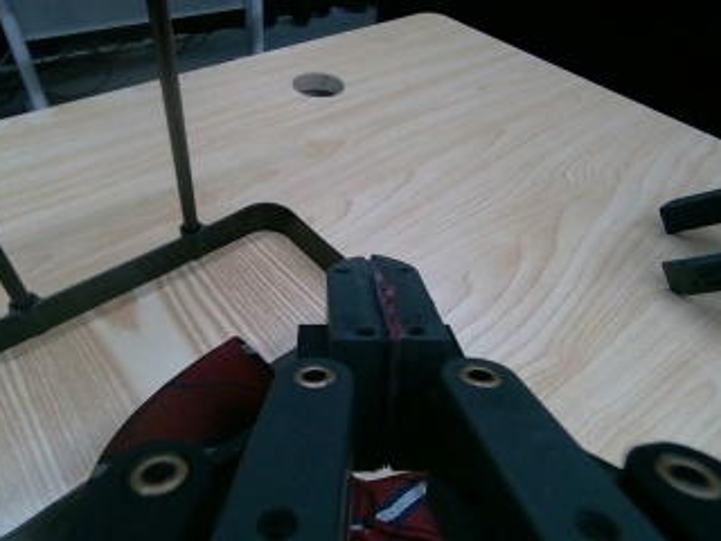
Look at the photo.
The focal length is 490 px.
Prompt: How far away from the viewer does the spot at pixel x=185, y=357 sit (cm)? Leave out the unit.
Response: 23.4

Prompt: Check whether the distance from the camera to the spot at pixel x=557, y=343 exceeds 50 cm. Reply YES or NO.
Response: NO.

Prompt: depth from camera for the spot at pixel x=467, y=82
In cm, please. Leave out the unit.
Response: 49.3

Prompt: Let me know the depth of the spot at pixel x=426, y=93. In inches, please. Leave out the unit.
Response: 18.4

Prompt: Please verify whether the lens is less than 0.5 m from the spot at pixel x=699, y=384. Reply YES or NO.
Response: YES.

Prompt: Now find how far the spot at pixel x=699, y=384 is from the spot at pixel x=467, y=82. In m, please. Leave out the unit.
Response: 0.338

